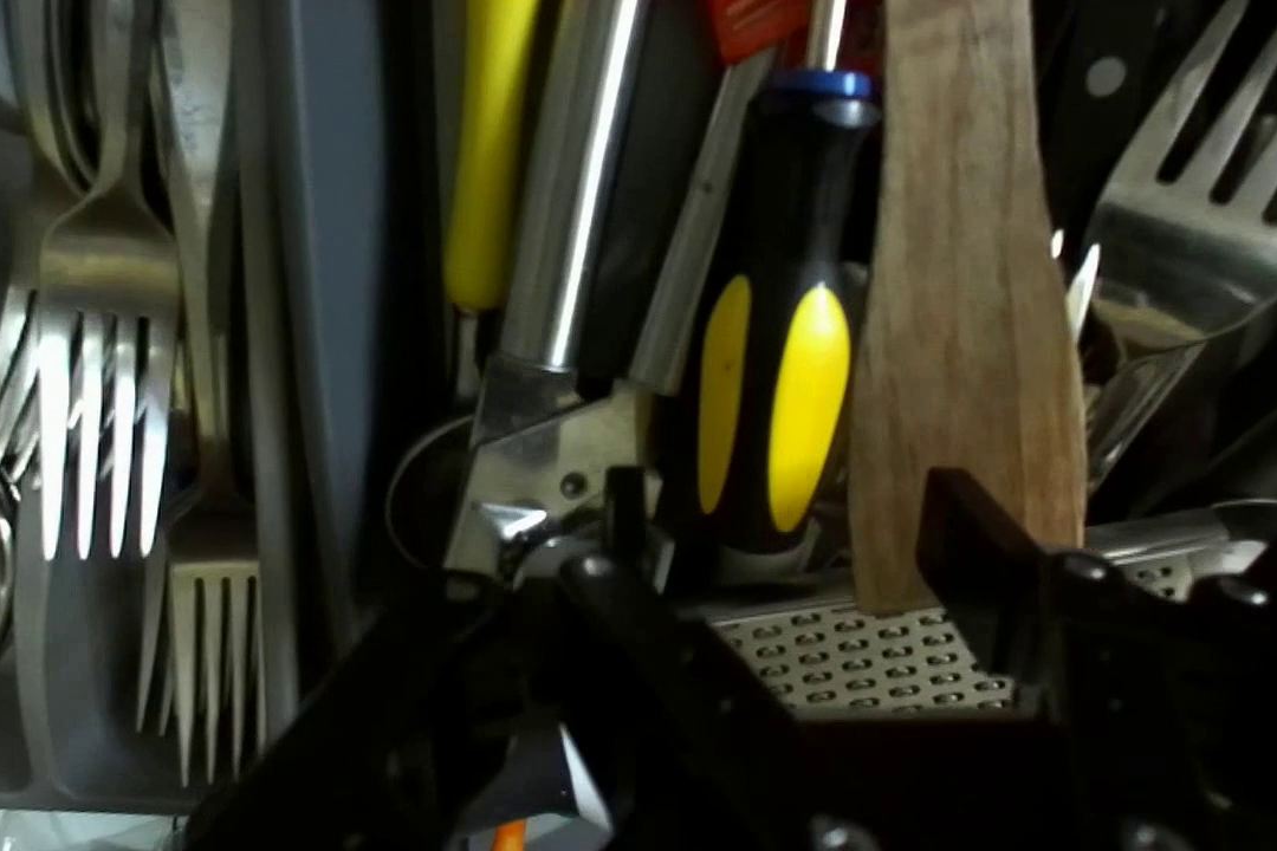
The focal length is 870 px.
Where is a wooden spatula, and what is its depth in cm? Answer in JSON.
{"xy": [960, 297], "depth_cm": 17.0}
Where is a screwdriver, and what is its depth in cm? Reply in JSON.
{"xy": [809, 395], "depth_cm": 16.7}
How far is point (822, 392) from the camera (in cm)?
16.8
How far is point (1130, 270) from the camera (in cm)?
18.4
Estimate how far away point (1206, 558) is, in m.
0.191
